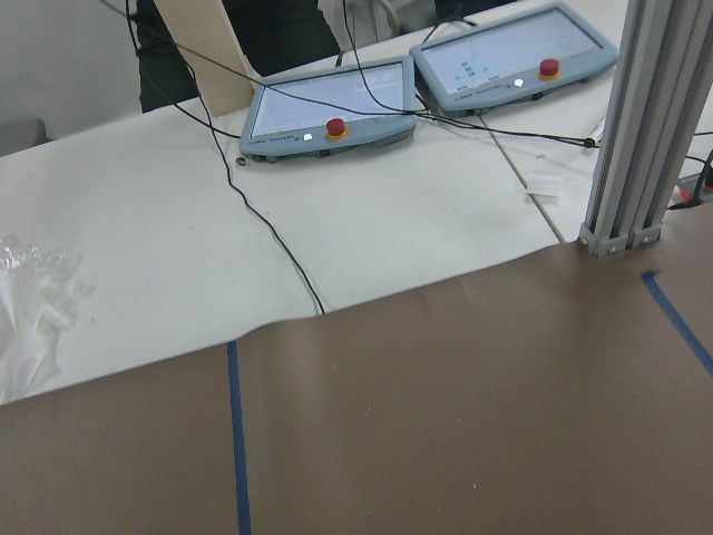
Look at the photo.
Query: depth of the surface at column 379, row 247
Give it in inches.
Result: Approximately 21 in.
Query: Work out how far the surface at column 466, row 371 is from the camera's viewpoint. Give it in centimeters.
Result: Approximately 44 cm.
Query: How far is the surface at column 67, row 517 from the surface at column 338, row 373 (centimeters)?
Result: Approximately 25 cm.
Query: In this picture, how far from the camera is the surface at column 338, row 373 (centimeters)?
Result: Approximately 46 cm.
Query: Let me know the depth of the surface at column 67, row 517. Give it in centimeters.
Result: Approximately 43 cm.
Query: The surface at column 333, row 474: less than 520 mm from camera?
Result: Yes.
